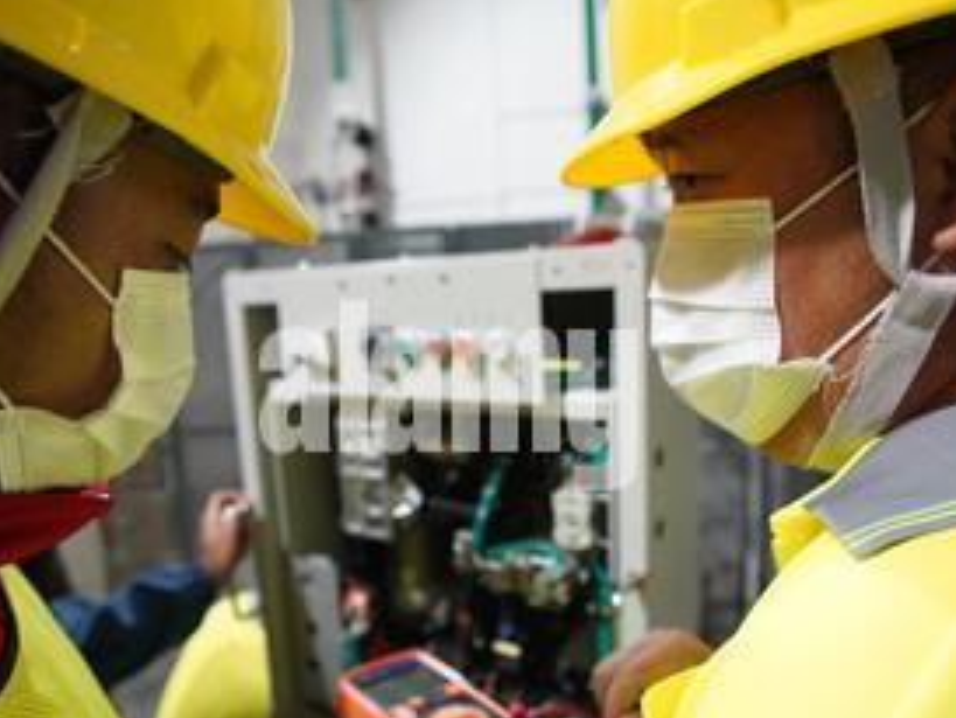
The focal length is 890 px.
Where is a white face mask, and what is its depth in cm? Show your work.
Position in the image: (737, 313)
Endpoints: (737, 436), (740, 201)
Span in pixels = sqrt((740 - 737)^2 + (436 - 201)^2) = 235 px
True span: about 11.1 cm
Distance from the camera = focal length * true span / span in pixels = 890 * 11.1 / 235 = 42.0 cm
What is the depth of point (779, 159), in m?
0.390
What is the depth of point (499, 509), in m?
0.739
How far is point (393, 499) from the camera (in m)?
0.780
